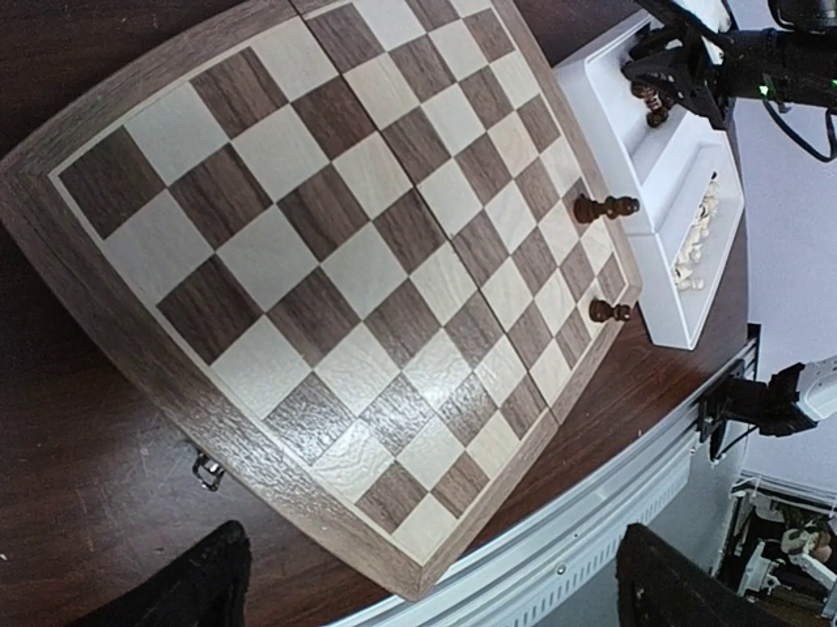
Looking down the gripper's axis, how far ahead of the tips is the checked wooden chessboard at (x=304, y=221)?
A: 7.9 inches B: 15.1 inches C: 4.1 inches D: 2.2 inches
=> C
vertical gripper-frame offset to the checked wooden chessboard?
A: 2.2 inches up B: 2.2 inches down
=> A
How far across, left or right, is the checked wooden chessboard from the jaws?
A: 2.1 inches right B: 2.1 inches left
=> B
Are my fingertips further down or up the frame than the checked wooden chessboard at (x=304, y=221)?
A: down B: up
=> A
